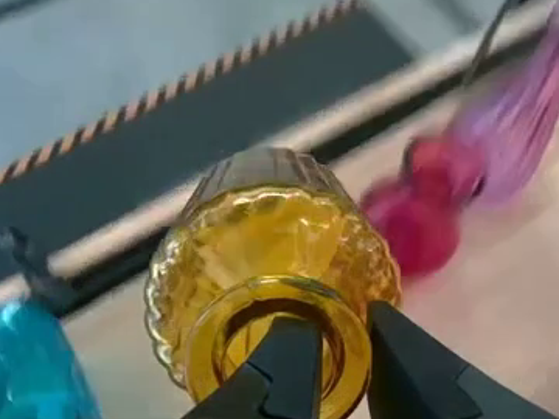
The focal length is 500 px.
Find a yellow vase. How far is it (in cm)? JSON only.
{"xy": [272, 250], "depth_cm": 10.6}
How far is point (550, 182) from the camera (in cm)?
42.2
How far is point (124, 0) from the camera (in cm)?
157.6
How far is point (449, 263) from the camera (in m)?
0.338
